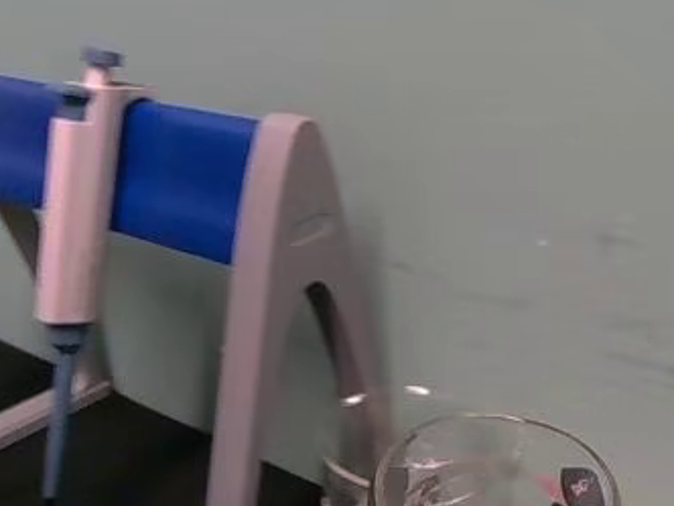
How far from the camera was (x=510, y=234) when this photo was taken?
41.1 cm

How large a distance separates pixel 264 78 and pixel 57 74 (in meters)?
0.207

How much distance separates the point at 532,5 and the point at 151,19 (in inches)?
10.76

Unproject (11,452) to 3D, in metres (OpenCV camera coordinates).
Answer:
(-0.232, 0.143, 0.611)

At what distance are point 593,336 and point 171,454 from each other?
0.340 m

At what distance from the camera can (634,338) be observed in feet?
1.253

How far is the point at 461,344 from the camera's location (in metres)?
0.451

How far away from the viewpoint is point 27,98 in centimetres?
47.4

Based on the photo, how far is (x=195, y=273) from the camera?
586 mm

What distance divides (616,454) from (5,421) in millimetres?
448

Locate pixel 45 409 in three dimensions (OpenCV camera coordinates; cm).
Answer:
(-21.9, 11.9, 64.5)

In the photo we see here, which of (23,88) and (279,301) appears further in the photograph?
(23,88)

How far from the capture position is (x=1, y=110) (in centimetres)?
49.0

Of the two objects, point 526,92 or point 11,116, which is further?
point 11,116

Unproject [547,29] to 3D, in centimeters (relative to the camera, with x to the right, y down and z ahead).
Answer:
(9.9, -10.5, 36.6)

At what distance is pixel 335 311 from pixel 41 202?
182 mm

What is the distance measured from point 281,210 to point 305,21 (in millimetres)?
146

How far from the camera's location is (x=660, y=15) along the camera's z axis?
0.331 meters

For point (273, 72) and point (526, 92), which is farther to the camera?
point (273, 72)

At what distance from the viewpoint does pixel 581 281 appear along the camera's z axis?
0.392 m

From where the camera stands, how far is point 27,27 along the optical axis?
0.624 m
